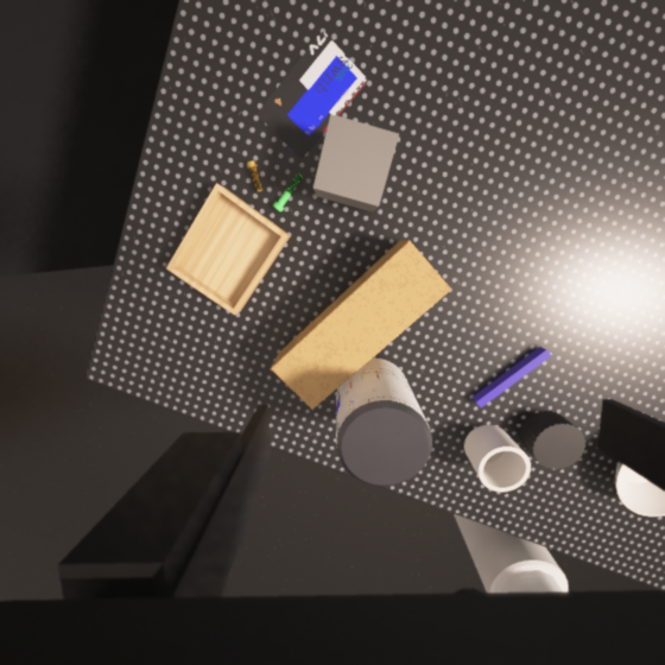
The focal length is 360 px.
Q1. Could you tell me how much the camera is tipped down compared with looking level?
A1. 76°

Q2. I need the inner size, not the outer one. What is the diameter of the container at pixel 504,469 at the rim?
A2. 1.7 inches

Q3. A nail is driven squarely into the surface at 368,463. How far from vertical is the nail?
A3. 0°

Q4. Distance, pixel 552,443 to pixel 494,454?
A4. 2.3 inches

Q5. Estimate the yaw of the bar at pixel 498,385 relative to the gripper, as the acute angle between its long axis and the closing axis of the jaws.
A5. 41°

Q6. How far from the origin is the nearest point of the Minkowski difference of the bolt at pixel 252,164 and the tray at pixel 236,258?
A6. 0.6 inches

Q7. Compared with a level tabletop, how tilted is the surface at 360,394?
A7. 90°

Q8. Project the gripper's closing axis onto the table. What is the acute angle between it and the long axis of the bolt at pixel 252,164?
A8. 76°

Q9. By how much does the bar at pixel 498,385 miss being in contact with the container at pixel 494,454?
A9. 1.1 inches

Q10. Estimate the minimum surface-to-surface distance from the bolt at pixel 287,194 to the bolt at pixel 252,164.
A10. 0.6 inches

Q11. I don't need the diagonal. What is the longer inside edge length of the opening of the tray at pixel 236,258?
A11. 3.3 inches

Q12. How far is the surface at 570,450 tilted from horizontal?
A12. 0°

